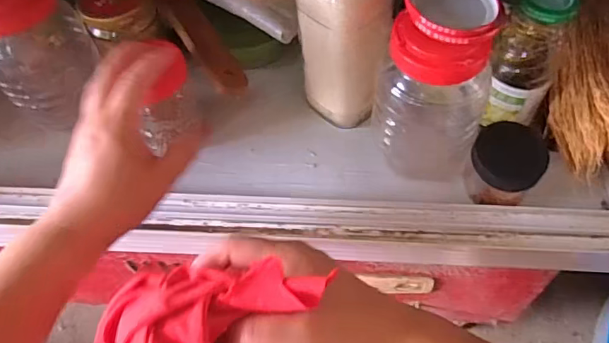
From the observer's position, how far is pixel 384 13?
1.362 ft

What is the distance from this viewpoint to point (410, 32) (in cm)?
37.2

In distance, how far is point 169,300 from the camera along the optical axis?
27.2cm

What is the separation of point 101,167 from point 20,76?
0.678ft

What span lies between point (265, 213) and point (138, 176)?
0.497 ft

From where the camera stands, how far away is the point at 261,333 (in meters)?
0.27

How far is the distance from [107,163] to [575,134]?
382 mm

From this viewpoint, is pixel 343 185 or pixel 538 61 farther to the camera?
pixel 343 185

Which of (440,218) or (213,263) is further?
(440,218)

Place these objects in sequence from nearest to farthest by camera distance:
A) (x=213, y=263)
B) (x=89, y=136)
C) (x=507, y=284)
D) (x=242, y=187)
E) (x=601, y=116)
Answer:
(x=213, y=263) → (x=89, y=136) → (x=601, y=116) → (x=242, y=187) → (x=507, y=284)

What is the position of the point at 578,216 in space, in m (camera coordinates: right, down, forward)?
(0.254, 0.041, 0.458)

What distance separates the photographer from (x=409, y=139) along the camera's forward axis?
49.4 cm

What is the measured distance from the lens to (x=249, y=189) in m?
0.49

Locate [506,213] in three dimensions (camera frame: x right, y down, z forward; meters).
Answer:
(0.189, 0.038, 0.465)

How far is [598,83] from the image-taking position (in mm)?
421

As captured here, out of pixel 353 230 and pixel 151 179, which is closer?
pixel 151 179

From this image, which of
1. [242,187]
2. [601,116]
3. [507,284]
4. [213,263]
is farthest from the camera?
[507,284]

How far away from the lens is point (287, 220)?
47.0cm

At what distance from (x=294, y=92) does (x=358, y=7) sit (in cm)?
17.8

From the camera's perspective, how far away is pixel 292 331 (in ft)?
0.90

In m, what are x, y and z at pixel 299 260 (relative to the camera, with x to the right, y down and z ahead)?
(-0.002, 0.052, 0.301)

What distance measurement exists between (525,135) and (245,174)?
263mm

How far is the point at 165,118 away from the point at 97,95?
0.14 metres
